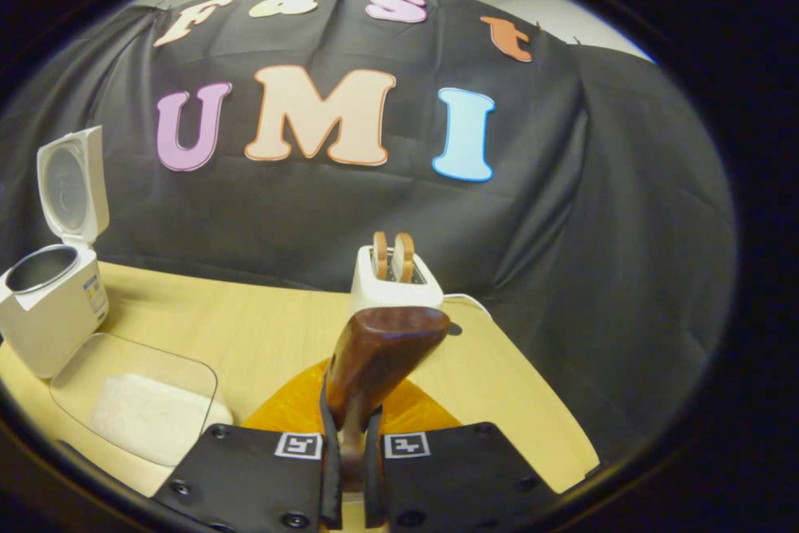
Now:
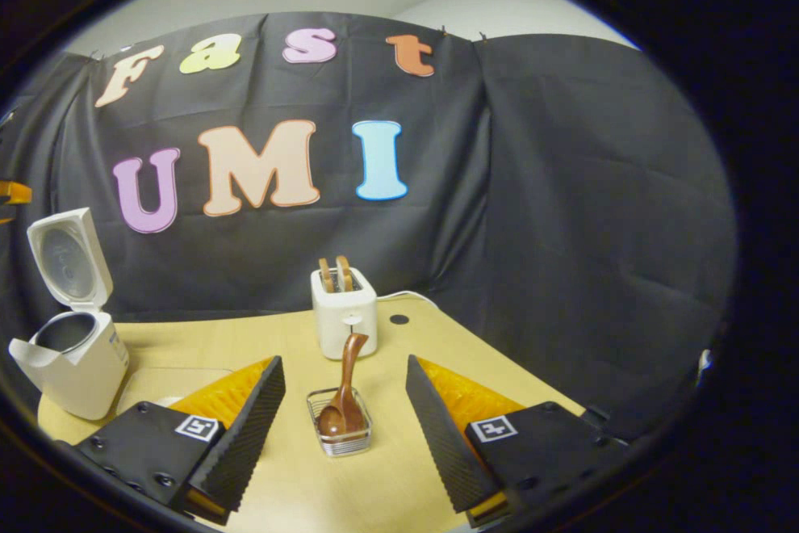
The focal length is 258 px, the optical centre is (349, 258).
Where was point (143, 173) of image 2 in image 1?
[187, 107]
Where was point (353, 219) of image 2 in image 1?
[421, 195]
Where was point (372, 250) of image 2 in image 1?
[436, 237]
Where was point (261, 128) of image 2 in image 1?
[330, 74]
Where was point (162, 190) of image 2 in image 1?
[203, 126]
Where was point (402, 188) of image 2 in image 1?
[486, 171]
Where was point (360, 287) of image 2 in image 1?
[422, 280]
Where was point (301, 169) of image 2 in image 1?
[371, 123]
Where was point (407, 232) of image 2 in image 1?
[482, 224]
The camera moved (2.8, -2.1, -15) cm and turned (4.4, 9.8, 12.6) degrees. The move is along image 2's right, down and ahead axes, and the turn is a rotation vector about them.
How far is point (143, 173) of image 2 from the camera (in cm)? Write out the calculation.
In image 1: (187, 107)
Lens distortion: too large to triangulate
Depth: about 59.6 cm
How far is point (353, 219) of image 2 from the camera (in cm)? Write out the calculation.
In image 1: (421, 195)
Lens distortion: too large to triangulate
Depth: about 82.0 cm
